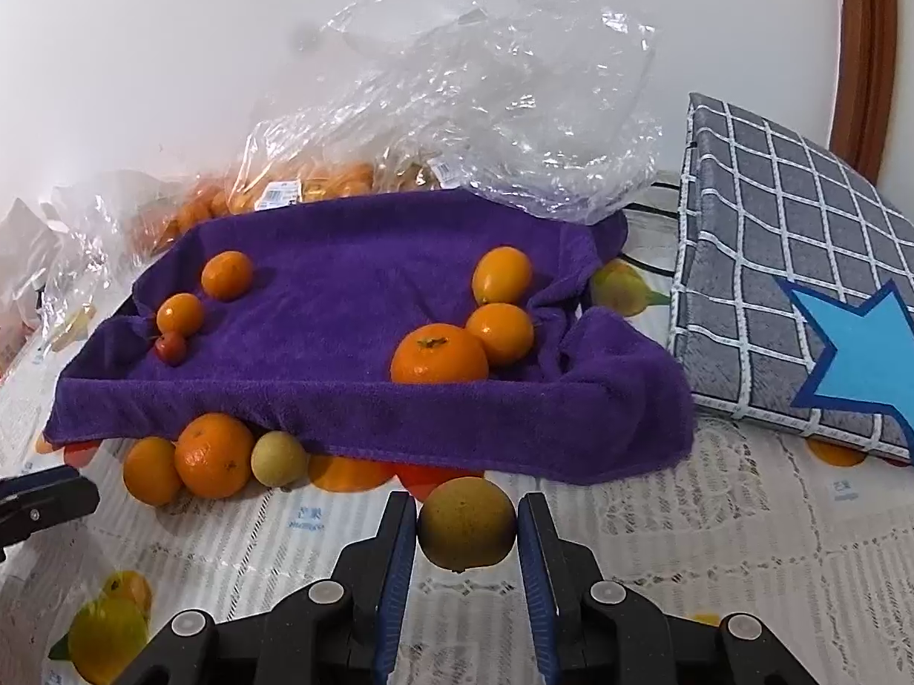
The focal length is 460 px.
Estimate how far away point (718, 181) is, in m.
0.259
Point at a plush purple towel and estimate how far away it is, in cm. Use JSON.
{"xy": [348, 274], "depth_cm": 30.6}
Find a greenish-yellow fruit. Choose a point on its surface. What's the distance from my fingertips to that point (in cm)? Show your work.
Where the fingertips would meet: at (470, 515), depth ≈ 12.9 cm
Greenish-yellow fruit: at (467, 519), depth ≈ 11.2 cm
Forward = object depth - fingertip depth = 11.2 - 12.9 = -1.7 cm
Right of the fingertips ≈ -0.1 cm
Down from the fingertips ≈ -0.4 cm
Distance = √(forward² + right² + down²) = √((-1.7)² + (-0.1)² + (-0.4)²) = 1.7 cm
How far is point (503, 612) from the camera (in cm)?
14.9
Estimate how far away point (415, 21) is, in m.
0.355
